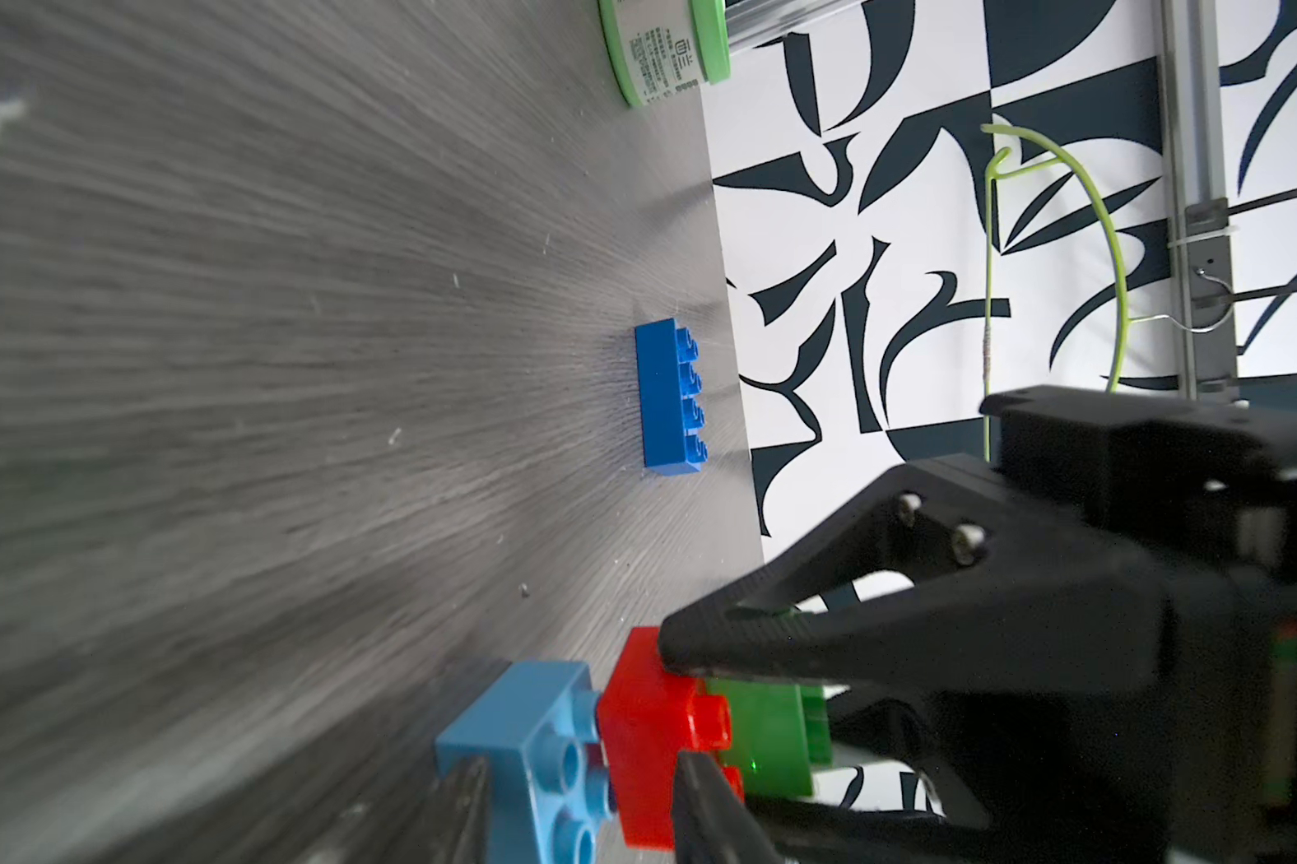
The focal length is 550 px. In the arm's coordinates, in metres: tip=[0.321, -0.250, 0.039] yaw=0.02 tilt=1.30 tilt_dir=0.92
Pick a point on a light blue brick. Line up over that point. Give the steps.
Light blue brick: pixel (527, 768)
Spot straight below the gripper: (563, 788)
Gap right in the picture ≈ -0.007 m
Gap up in the picture ≈ 0.003 m
Picture right, in the arm's axes = (cos(yaw), sin(yaw)) = (cos(0.02), sin(0.02)) = (1.000, 0.020)
Picture up, in the arm's axes = (-sin(yaw), cos(yaw)) = (-0.020, 1.000)
Move = gap right × picture right + gap up × picture up = -0.007 × (1.000, 0.020) + 0.003 × (-0.020, 1.000) = (-0.007, 0.003) m
Goal = tip + move = (0.321, -0.250) + (-0.007, 0.003) = (0.314, -0.247) m
Distance to move = √((-0.007)² + 0.003²) = 0.008 m
Lined up to begin with (within 0.02 m)? 0.008 < 0.02, so yes
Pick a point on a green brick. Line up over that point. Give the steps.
Green brick: pixel (768, 743)
Spot straight below the gripper: (563, 788)
Gap right in the picture ≈ 0.026 m
Gap up in the picture ≈ 0.005 m
Picture right, in the arm's axes = (cos(yaw), sin(yaw)) = (cos(0.02), sin(0.02)) = (1.000, 0.020)
Picture up, in the arm's axes = (-sin(yaw), cos(yaw)) = (-0.020, 1.000)
Move = gap right × picture right + gap up × picture up = 0.026 × (1.000, 0.020) + 0.005 × (-0.020, 1.000) = (0.026, 0.006) m
Goal = tip + move = (0.321, -0.250) + (0.026, 0.006) = (0.347, -0.244) m
Distance to move = √(0.026² + 0.006²) = 0.027 m
Lined up to begin with (within 0.02 m)? 0.027 ≥ 0.02, so no
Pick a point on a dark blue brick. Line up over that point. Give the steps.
Dark blue brick: pixel (667, 399)
Spot straight below the gripper: (563, 788)
Gap right in the picture ≈ 0.114 m
Gap up in the picture ≈ 0.131 m
Picture right, in the arm's axes = (cos(yaw), sin(yaw)) = (cos(0.02), sin(0.02)) = (1.000, 0.020)
Picture up, in the arm's axes = (-sin(yaw), cos(yaw)) = (-0.020, 1.000)
Move = gap right × picture right + gap up × picture up = 0.114 × (1.000, 0.020) + 0.131 × (-0.020, 1.000) = (0.111, 0.133) m
Goal = tip + move = (0.321, -0.250) + (0.111, 0.133) = (0.432, -0.117) m
Distance to move = √(0.111² + 0.133²) = 0.173 m
Lined up to begin with (within 0.02 m)? 0.173 ≥ 0.02, so no
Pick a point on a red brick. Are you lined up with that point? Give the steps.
Red brick: pixel (649, 735)
Spot straight below the gripper: (563, 788)
Gap right in the picture ≈ 0.009 m
Gap up in the picture ≈ 0.008 m
Picture right, in the arm's axes = (cos(yaw), sin(yaw)) = (cos(0.02), sin(0.02)) = (1.000, 0.020)
Picture up, in the arm's axes = (-sin(yaw), cos(yaw)) = (-0.020, 1.000)
Move = gap right × picture right + gap up × picture up = 0.009 × (1.000, 0.020) + 0.008 × (-0.020, 1.000) = (0.009, 0.008) m
Goal = tip + move = (0.321, -0.250) + (0.009, 0.008) = (0.330, -0.242) m
Distance to move = √(0.009² + 0.008²) = 0.012 m
Lined up (within 0.02 m)? 0.012 < 0.02, so yes
